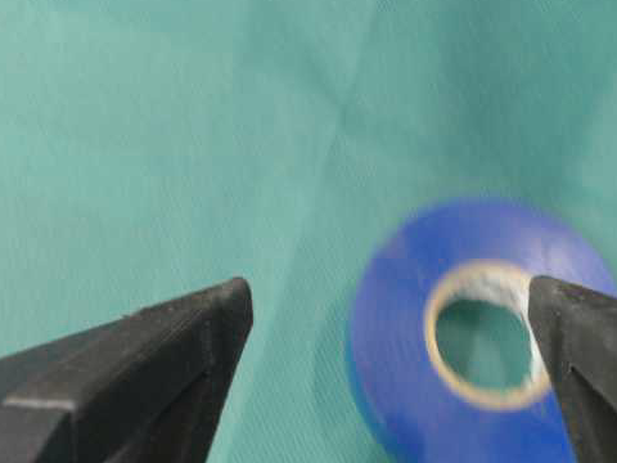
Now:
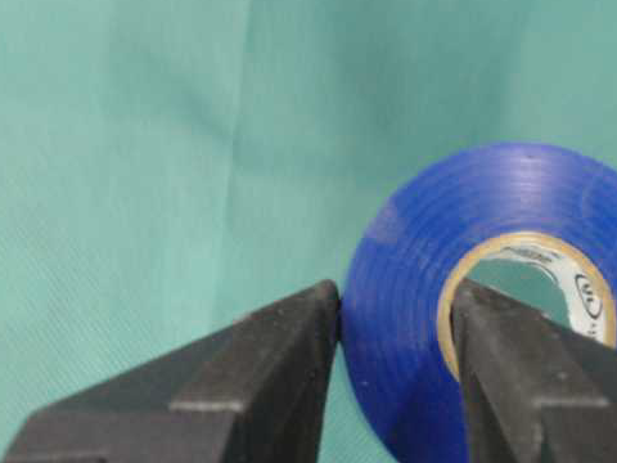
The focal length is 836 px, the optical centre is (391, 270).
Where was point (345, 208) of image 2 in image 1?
[431, 183]
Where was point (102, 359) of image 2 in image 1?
[187, 266]
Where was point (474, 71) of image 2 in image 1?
[568, 92]
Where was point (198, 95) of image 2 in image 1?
[320, 62]
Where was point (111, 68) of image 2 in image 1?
[249, 25]
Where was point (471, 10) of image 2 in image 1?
[572, 41]
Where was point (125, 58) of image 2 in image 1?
[263, 19]
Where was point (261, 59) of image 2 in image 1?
[381, 44]
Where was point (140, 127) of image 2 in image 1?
[264, 78]
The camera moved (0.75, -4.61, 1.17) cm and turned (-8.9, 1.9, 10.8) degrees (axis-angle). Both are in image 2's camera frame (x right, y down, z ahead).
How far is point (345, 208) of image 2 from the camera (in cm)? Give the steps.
Same point in image 1: (431, 183)
Lens distortion: small
Without the rotation = (431, 183) rotated by (8.9, -1.9, -10.8) degrees = (374, 46)
Shift in y = 46 - 208 = -162 px
Pixels from centre = 46 - 270 = -224 px
Depth = (focal length × move down - pixels from centre × move ahead) / shift = (836 × (-4.61) - (-224) × 1.17) / (-162) = (-3853.96 - (-262.08)) / (-162) = -3591.88 / (-162) = 22.2 cm
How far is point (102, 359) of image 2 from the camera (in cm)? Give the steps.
Same point in image 1: (187, 266)
Lens distortion: small
Without the rotation = (187, 266) rotated by (8.9, -1.9, -10.8) degrees = (146, 177)
Shift in y = 177 - 359 = -182 px
Pixels from centre = 177 - 270 = -93 px
Depth = (focal length × move down - pixels from centre × move ahead) / shift = (836 × (-4.61) - (-93) × 1.17) / (-182) = (-3853.96 - (-108.81)) / (-182) = -3745.15 / (-182) = 20.6 cm
